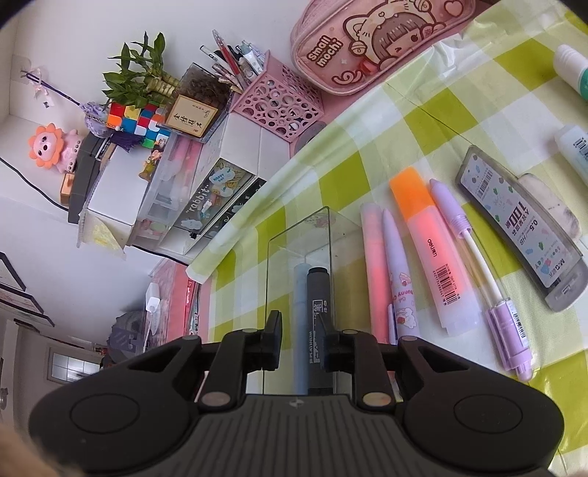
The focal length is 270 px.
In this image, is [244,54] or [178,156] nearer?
[244,54]

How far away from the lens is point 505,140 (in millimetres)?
133

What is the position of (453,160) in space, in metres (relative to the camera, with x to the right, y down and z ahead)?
(0.114, -0.068, 0.165)

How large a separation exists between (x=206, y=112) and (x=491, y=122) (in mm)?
308

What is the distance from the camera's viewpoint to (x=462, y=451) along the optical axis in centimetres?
3.6

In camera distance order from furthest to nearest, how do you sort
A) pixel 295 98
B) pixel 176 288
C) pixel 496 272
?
pixel 176 288, pixel 295 98, pixel 496 272

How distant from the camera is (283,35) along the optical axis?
0.268m

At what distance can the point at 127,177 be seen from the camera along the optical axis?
31.1 cm

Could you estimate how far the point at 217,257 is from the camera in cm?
36.3

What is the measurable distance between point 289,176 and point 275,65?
155 mm

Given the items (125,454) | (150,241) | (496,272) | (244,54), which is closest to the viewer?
(125,454)

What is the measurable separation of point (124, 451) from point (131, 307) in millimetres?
1219

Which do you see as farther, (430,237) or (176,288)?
(176,288)

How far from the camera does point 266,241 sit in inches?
12.92

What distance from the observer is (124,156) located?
12.51 inches

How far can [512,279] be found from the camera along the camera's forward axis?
0.381ft

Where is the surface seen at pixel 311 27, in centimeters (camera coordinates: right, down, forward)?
(1.5, -22.0, 19.6)

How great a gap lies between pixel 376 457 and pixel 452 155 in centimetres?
19.6

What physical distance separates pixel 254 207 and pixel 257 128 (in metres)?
0.111

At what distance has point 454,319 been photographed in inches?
4.97

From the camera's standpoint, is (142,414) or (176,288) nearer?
(142,414)

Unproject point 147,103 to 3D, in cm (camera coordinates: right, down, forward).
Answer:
(-18.2, -18.5, 26.2)

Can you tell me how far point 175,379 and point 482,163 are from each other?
0.181m
